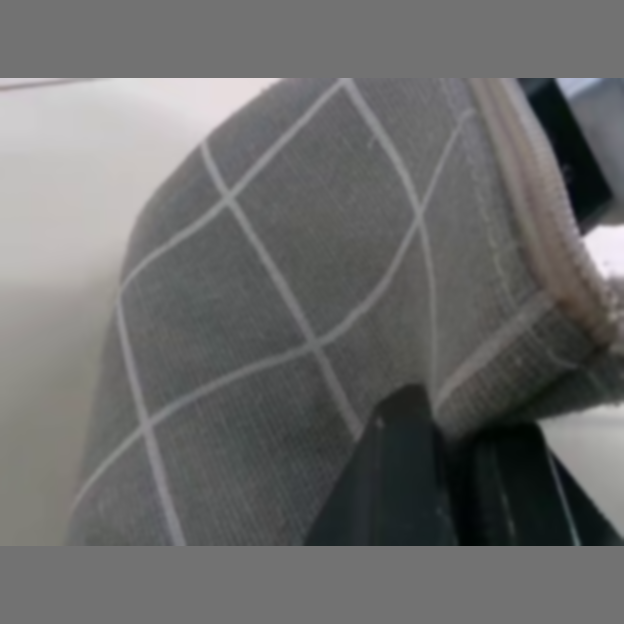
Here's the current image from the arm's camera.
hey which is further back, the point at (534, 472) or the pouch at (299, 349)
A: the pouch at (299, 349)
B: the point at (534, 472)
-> A
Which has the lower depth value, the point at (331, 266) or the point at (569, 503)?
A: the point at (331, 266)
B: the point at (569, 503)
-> B
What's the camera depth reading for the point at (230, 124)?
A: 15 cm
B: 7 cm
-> A
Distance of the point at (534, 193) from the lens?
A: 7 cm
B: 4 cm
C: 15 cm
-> A
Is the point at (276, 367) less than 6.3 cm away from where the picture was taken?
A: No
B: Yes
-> A
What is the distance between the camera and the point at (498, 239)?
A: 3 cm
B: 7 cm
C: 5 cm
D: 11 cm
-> B
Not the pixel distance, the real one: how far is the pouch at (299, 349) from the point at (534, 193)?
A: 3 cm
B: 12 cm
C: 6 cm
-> C
